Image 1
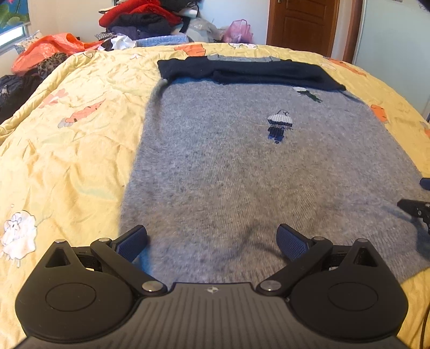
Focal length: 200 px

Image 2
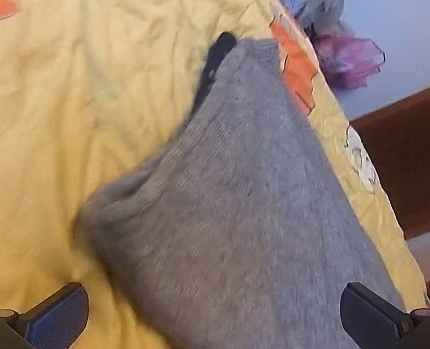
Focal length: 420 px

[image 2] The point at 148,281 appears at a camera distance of 16.3 cm.
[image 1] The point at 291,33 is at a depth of 177.6 cm.
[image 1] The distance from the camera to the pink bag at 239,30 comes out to 158.5 cm.
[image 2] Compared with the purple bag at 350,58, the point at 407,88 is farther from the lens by 28.6 cm.
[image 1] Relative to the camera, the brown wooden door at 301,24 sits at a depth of 166.4 cm.
